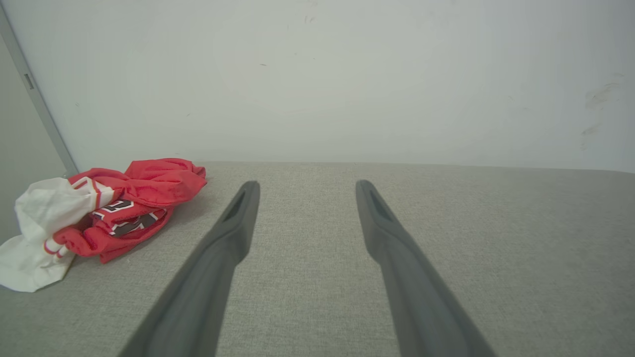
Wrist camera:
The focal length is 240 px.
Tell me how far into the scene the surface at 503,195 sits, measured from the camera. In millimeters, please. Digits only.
359
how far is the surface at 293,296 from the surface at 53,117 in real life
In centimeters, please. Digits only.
88.5
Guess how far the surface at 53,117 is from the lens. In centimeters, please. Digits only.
64.5
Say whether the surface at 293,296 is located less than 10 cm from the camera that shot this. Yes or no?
no
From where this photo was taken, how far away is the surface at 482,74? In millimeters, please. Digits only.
563
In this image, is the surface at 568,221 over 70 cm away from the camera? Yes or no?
no
